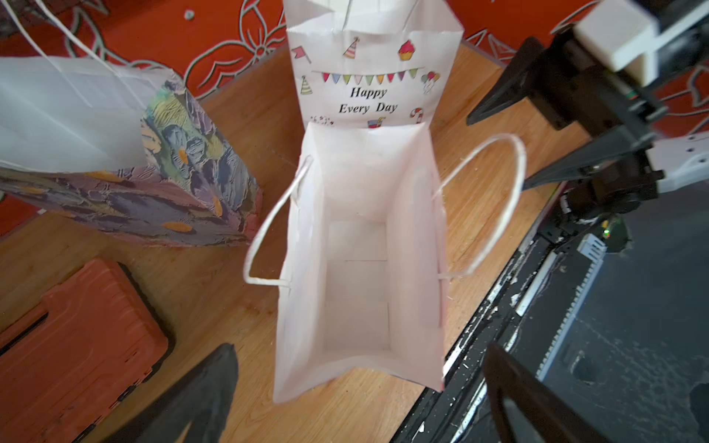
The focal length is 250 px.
Specify the displacement of the fingertips to the bag near (x=372, y=62), resolved along the gripper's left-right, up-down and forward-back axes. Tell me briefly.

Approximately 0.018 metres to the right, 0.107 metres up and 0.302 metres forward.

